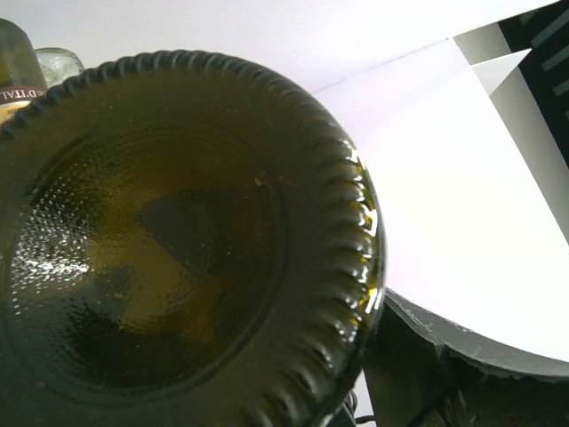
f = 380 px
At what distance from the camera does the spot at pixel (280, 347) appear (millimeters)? 74 mm
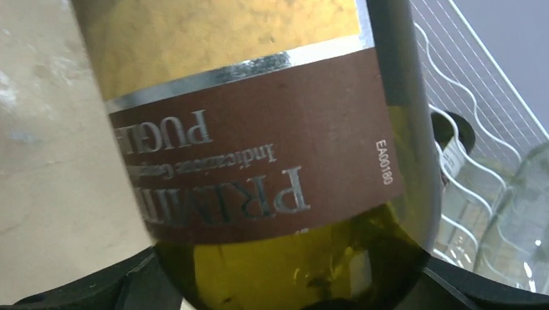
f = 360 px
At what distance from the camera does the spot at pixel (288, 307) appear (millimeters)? 81 mm
